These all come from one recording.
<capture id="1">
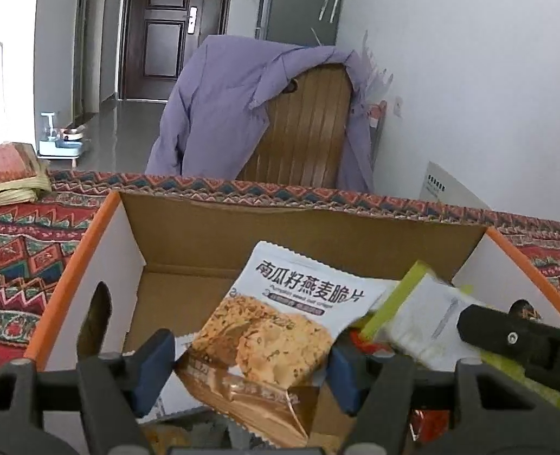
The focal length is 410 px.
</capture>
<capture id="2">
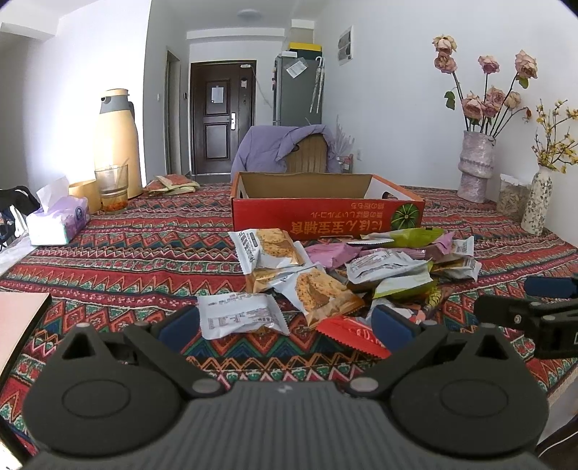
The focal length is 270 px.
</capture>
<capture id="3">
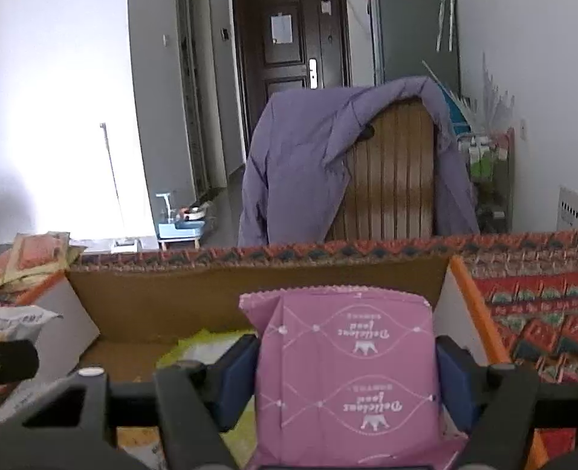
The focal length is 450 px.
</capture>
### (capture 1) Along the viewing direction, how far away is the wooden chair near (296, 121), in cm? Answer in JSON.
{"answer_cm": 104.6}

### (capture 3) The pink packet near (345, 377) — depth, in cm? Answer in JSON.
{"answer_cm": 11.5}

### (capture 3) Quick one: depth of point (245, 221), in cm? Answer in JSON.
{"answer_cm": 119.8}

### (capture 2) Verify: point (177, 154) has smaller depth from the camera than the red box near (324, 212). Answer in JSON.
{"answer": false}

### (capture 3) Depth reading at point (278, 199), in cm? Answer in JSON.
{"answer_cm": 111.0}

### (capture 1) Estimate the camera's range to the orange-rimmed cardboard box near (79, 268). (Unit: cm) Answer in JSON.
{"answer_cm": 19.9}

